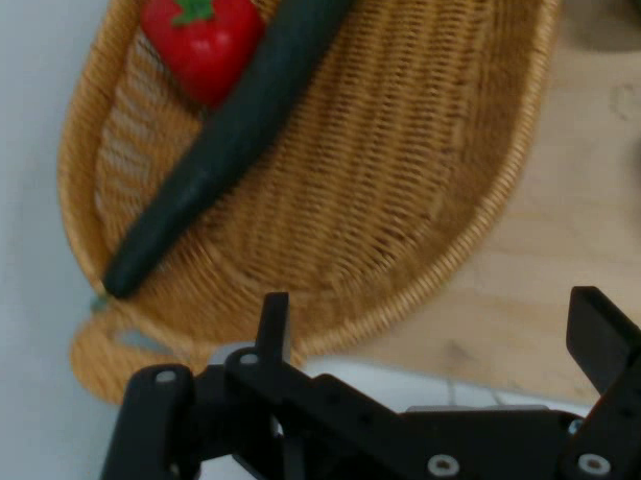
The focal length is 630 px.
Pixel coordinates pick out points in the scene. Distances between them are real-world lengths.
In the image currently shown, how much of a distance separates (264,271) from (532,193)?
0.155 meters

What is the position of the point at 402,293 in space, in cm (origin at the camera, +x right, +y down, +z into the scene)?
(3.9, 2.6, 30.4)

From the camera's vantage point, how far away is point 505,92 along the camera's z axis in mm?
326

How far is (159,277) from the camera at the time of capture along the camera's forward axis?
37.0cm

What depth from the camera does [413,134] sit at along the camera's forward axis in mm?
360

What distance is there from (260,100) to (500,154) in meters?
0.138

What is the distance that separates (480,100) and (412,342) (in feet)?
0.447

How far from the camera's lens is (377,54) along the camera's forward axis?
386 mm

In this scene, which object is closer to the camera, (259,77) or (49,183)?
(259,77)

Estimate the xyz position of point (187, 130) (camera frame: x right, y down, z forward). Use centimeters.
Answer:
(-8.6, -7.1, 41.0)

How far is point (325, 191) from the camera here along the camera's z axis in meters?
0.370

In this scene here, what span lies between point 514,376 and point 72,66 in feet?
1.248

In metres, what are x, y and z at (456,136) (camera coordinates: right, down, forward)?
(0.075, -0.057, 0.347)

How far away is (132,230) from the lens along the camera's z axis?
1.167 ft

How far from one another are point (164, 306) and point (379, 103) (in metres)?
0.171

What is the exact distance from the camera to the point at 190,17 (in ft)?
1.229

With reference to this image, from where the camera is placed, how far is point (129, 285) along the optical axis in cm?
34.9

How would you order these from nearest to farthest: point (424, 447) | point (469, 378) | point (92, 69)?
point (424, 447), point (469, 378), point (92, 69)

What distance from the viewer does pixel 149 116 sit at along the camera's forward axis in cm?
40.1

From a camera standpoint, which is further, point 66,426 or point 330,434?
point 66,426

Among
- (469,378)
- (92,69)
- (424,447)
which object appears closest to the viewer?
(424,447)

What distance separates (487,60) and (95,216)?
24.0 centimetres

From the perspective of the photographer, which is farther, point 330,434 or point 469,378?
point 469,378
